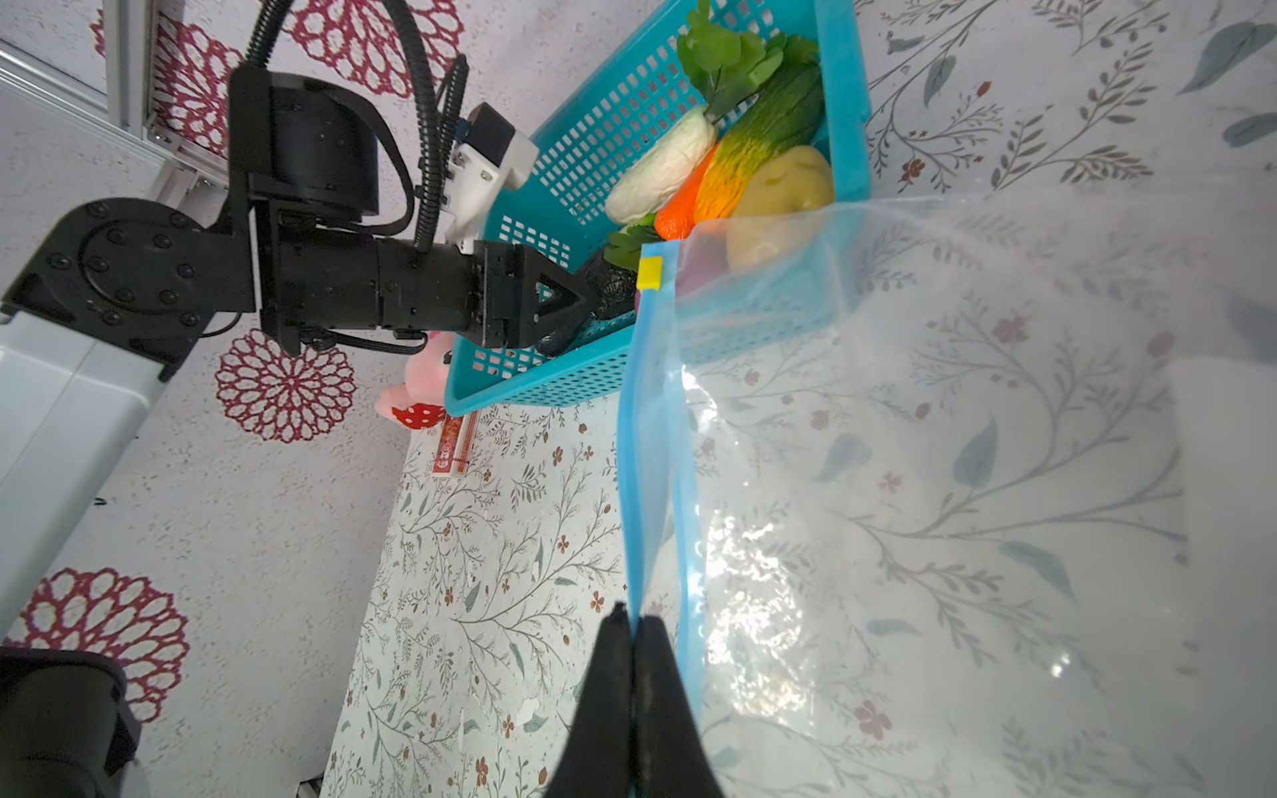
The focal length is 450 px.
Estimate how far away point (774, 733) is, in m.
0.231
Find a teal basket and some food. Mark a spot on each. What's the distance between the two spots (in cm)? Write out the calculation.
Teal basket: pixel (622, 109), depth ≈ 38.2 cm
Food: pixel (658, 173), depth ≈ 37.3 cm
Difference across the image ≈ 6.3 cm
Depth difference = 38.2 - 37.3 = 0.9 cm
Distance = √(difference across the image² + depth difference²) = √(6.3² + 0.9²) = 6.4 cm
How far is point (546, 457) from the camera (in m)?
0.442
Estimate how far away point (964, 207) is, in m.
0.244
